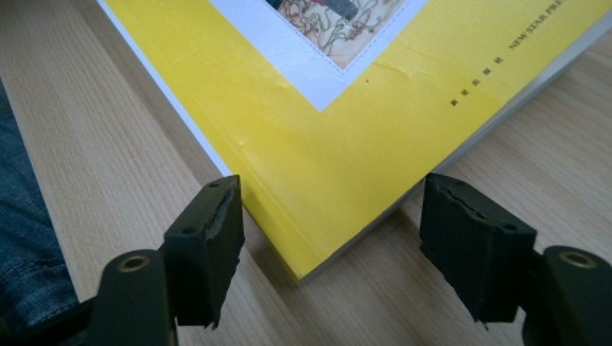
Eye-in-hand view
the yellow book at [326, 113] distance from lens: 11.4 cm
